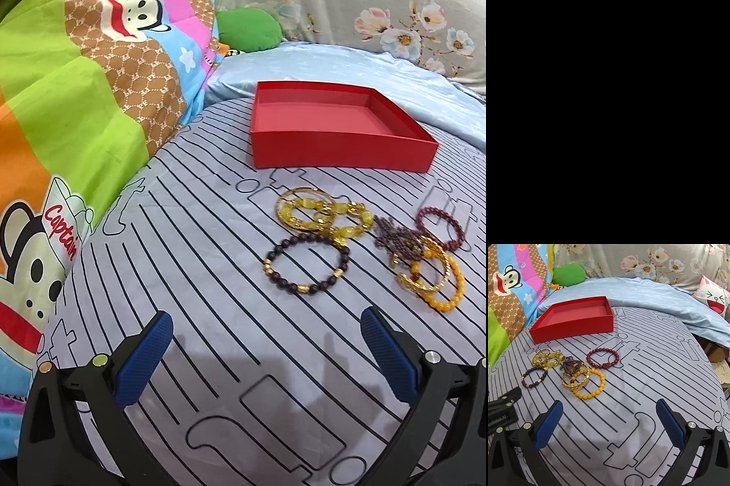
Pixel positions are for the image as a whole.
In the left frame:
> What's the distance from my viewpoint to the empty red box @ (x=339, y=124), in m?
Roughly 0.321 m from the viewpoint.
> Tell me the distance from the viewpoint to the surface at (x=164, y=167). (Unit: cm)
The depth is 28.7 cm.
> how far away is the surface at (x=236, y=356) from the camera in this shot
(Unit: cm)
Close to 14.5 cm.
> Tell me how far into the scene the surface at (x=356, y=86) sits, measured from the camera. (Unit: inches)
I'd estimate 13.2 in.
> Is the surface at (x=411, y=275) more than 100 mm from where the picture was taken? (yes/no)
Yes.
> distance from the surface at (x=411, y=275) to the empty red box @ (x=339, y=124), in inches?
Somewhere around 11.0 in.
